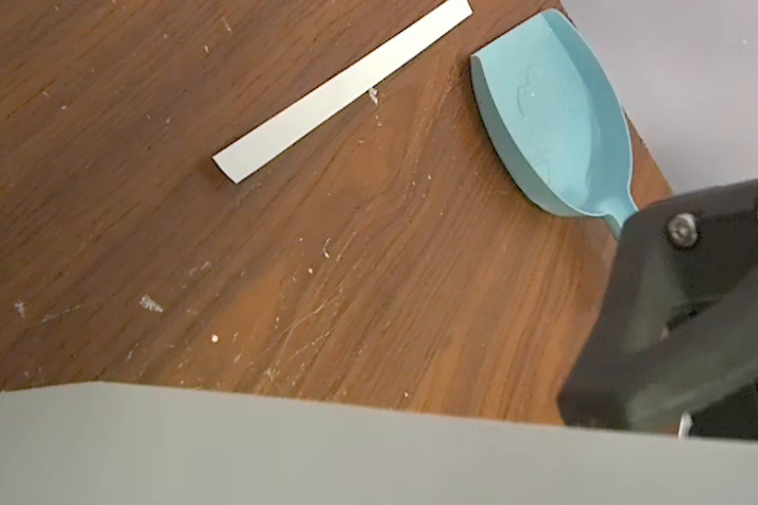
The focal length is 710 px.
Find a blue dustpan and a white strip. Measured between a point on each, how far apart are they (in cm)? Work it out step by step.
Blue dustpan: at (550, 107), depth ~ 50.1 cm
White strip: at (316, 107), depth ~ 35.5 cm
Difference in the image plane ~ 14.8 cm
Depth difference = 50.1 - 35.5 = 14.6 cm
Total distance = sqrt(difference in the image plane**2 + depth difference**2) = sqrt(14.8**2 + 14.6**2) = 20.8 cm
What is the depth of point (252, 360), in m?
0.30
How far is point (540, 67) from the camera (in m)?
0.51
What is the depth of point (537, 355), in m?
0.43
